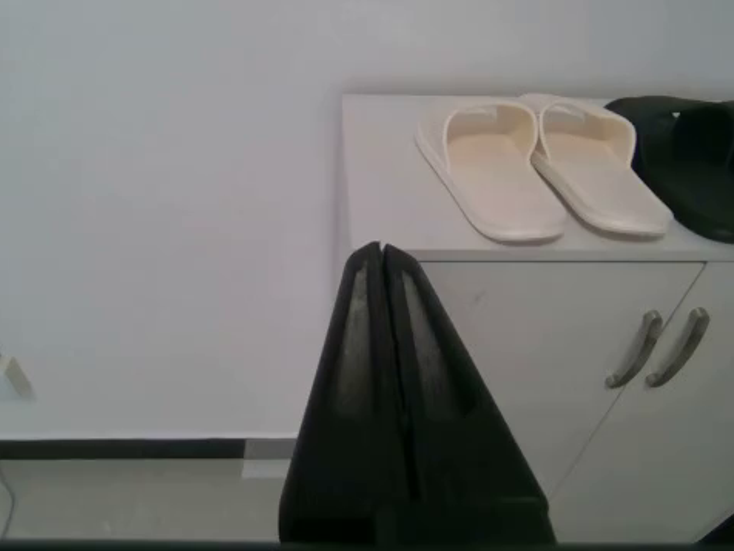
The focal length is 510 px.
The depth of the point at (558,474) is 20.5 in.
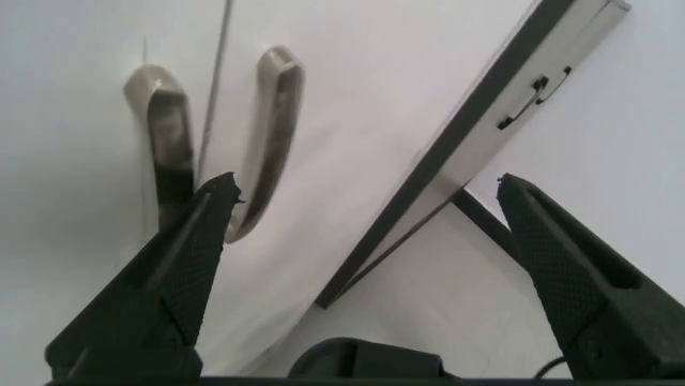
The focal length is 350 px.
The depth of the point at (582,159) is 34.8 in.
